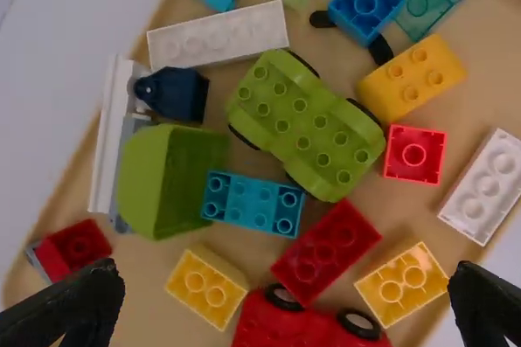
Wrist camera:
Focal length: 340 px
[request] To blur out the small yellow block at (412, 279) for privacy, which half of the image can stay sharp, right or left?
[reply] left
[request] Sorting the image centre and the red block at (342, 237) by x descending, which comes first, the object or the centre?
[reply] the object
